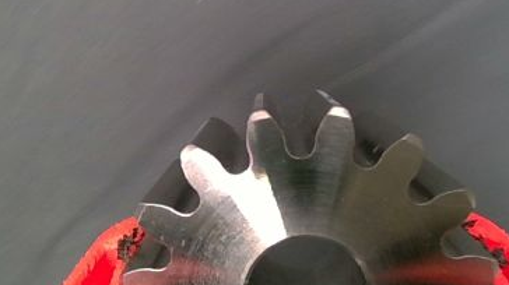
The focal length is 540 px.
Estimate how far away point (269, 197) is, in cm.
6.8
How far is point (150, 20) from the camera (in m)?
0.143
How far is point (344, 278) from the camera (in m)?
0.072
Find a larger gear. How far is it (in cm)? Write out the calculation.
Position in the image: (306, 278)
Opposite edges: (168, 264), (494, 264)
Apparent span = 494 − 168 = 326 px
Physical span ≈ 4.2 cm
Depth = focal length × physical span / apparent span = 540 × 4.2 / 326 = 7.0 cm
